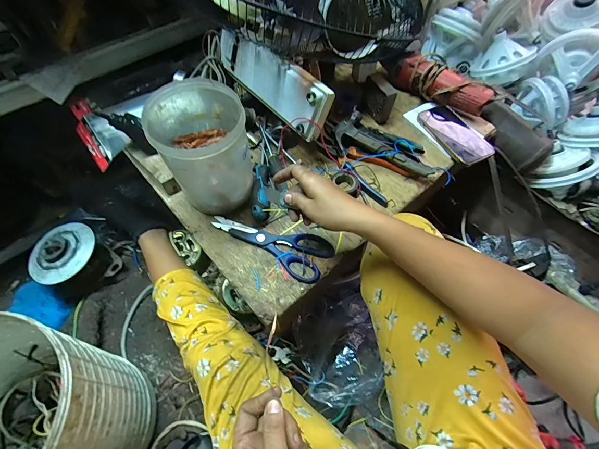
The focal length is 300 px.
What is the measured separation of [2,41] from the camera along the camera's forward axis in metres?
0.523

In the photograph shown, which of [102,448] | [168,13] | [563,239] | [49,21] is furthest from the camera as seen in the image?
[563,239]

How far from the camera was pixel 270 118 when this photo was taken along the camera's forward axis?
0.662m

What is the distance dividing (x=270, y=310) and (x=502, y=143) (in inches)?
24.49

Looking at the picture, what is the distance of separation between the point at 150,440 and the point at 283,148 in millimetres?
636

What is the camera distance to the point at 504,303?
0.318 metres

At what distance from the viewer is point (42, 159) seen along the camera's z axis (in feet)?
2.376

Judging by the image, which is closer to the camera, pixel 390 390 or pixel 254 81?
pixel 390 390

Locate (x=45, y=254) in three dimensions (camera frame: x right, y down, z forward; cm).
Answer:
(-58.0, 6.8, 69.4)

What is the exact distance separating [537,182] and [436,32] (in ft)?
1.585

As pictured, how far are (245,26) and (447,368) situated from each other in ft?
1.995

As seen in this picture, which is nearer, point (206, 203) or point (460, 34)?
point (206, 203)

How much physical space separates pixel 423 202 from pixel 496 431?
0.557m

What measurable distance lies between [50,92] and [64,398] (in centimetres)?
53.8

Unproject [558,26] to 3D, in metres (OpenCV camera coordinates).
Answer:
(0.618, -0.473, 0.728)

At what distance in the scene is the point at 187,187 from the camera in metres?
0.483

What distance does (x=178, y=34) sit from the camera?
67.4cm

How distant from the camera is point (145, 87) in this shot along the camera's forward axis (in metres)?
0.622

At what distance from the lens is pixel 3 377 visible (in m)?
0.528

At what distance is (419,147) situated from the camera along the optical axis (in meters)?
0.616

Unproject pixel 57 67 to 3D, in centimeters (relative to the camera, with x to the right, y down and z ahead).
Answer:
(-45.9, -29.7, 57.7)

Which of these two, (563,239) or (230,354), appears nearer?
(230,354)

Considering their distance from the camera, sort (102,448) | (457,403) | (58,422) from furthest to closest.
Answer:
(102,448) → (457,403) → (58,422)
